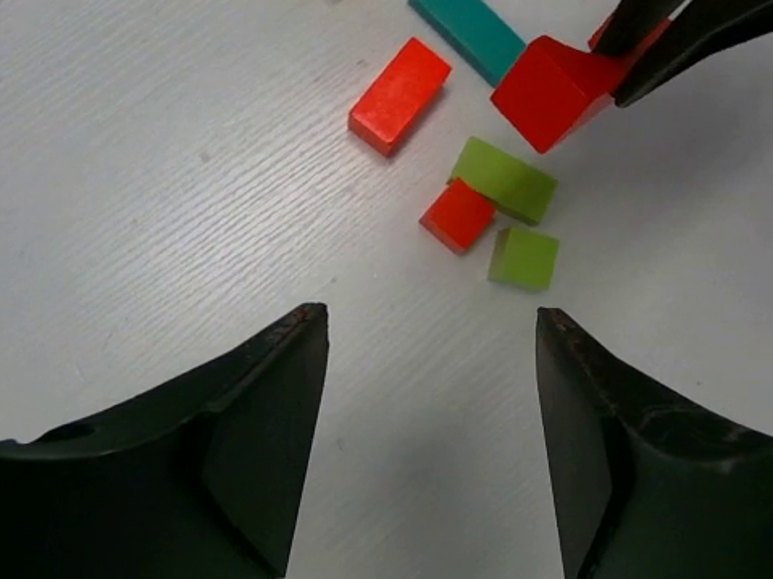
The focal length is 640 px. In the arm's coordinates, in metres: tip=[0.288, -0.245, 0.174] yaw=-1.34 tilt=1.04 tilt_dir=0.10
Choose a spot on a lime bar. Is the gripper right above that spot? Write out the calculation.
Lime bar: pixel (505, 179)
Going straight down, the gripper lands at: (374, 331)
Offset right in the picture ≈ 0.062 m
Offset up in the picture ≈ 0.075 m
Picture right, in the arm's axes = (cos(yaw), sin(yaw)) = (cos(-1.34), sin(-1.34)) = (0.229, -0.973)
Picture up, in the arm's axes = (-sin(yaw), cos(yaw)) = (0.973, 0.229)
Move = offset right × picture right + offset up × picture up = 0.062 × (0.229, -0.973) + 0.075 × (0.973, 0.229) = (0.087, -0.043) m
Target = tip + move = (0.288, -0.245) + (0.087, -0.043) = (0.375, -0.288) m
Distance to move = √(0.087² + (-0.043)²) = 0.097 m
Lined up (within 0.02 m)? 0.097 ≥ 0.02, so no
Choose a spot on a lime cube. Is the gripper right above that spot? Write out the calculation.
Lime cube: pixel (523, 257)
Going straight down, the gripper lands at: (374, 331)
Offset right in the picture ≈ 0.067 m
Offset up in the picture ≈ 0.035 m
Picture right, in the arm's axes = (cos(yaw), sin(yaw)) = (cos(-1.34), sin(-1.34)) = (0.229, -0.973)
Picture up, in the arm's axes = (-sin(yaw), cos(yaw)) = (0.973, 0.229)
Move = offset right × picture right + offset up × picture up = 0.067 × (0.229, -0.973) + 0.035 × (0.973, 0.229) = (0.049, -0.057) m
Target = tip + move = (0.288, -0.245) + (0.049, -0.057) = (0.337, -0.302) m
Distance to move = √(0.049² + (-0.057)²) = 0.075 m
Lined up (within 0.02 m)? 0.075 ≥ 0.02, so no
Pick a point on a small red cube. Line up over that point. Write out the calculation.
Small red cube: pixel (459, 215)
Going straight down, the gripper lands at: (374, 331)
Offset right in the picture ≈ 0.036 m
Offset up in the picture ≈ 0.053 m
Picture right, in the arm's axes = (cos(yaw), sin(yaw)) = (cos(-1.34), sin(-1.34)) = (0.229, -0.973)
Picture up, in the arm's axes = (-sin(yaw), cos(yaw)) = (0.973, 0.229)
Move = offset right × picture right + offset up × picture up = 0.036 × (0.229, -0.973) + 0.053 × (0.973, 0.229) = (0.060, -0.023) m
Target = tip + move = (0.288, -0.245) + (0.060, -0.023) = (0.348, -0.268) m
Distance to move = √(0.060² + (-0.023)²) = 0.064 m
Lined up to begin with (within 0.02 m)? 0.064 ≥ 0.02, so no
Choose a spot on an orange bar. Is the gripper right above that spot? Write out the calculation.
Orange bar: pixel (399, 95)
Going straight down, the gripper lands at: (374, 331)
Offset right in the picture ≈ 0.007 m
Offset up in the picture ≈ 0.109 m
Picture right, in the arm's axes = (cos(yaw), sin(yaw)) = (cos(-1.34), sin(-1.34)) = (0.229, -0.973)
Picture up, in the arm's axes = (-sin(yaw), cos(yaw)) = (0.973, 0.229)
Move = offset right × picture right + offset up × picture up = 0.007 × (0.229, -0.973) + 0.109 × (0.973, 0.229) = (0.108, 0.018) m
Target = tip + move = (0.288, -0.245) + (0.108, 0.018) = (0.396, -0.227) m
Distance to move = √(0.108² + 0.018²) = 0.109 m
Lined up (within 0.02 m)? 0.109 ≥ 0.02, so no
